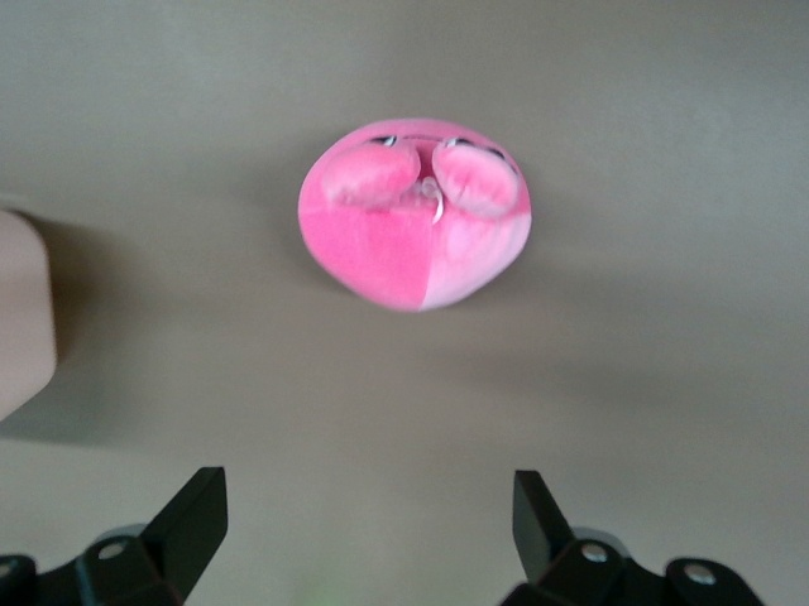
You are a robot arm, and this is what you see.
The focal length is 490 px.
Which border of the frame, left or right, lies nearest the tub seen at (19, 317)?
left

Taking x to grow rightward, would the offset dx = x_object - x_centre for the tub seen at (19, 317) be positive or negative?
negative

